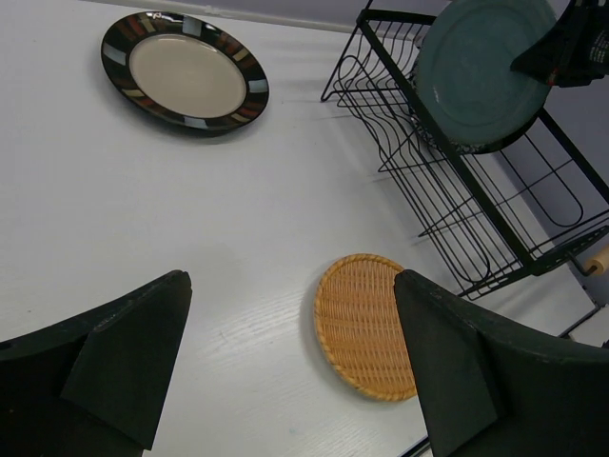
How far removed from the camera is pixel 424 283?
0.401ft

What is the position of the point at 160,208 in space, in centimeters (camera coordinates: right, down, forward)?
(-16.5, -2.8, 41.6)

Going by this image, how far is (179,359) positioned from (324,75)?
21.05 inches

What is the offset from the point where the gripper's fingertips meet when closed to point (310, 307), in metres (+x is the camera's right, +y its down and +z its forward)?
(0.010, 0.069, 0.288)

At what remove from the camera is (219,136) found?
0.501 meters

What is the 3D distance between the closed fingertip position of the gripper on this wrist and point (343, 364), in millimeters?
286

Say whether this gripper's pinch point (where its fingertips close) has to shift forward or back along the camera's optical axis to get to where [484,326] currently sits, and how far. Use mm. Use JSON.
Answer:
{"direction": "back", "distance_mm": 63}

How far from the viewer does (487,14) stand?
1.703 ft

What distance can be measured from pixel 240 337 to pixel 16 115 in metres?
0.340

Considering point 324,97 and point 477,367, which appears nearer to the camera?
point 477,367

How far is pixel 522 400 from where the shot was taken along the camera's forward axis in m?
0.064

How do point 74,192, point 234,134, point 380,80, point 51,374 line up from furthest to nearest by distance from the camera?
point 380,80
point 234,134
point 74,192
point 51,374

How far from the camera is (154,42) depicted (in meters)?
0.518

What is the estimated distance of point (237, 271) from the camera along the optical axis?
0.419m

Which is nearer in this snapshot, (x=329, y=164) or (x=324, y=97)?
(x=329, y=164)

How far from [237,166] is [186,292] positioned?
14.22 inches

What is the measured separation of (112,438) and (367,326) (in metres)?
0.382

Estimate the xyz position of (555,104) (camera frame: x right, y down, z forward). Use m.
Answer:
(0.491, -0.257, 0.729)

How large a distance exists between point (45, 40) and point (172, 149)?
0.208 metres

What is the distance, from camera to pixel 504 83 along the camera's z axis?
52.2 centimetres

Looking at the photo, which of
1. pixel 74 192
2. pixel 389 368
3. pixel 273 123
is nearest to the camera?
pixel 74 192

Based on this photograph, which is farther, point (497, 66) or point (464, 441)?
point (497, 66)

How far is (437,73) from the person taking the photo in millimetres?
578

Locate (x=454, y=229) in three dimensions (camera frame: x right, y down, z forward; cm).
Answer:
(24.3, -0.7, 61.3)

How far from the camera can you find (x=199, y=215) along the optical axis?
0.432 metres

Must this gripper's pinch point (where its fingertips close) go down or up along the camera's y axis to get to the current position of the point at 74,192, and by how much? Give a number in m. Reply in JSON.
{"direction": "up", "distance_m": 0.059}

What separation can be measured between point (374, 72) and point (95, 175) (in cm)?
56.1
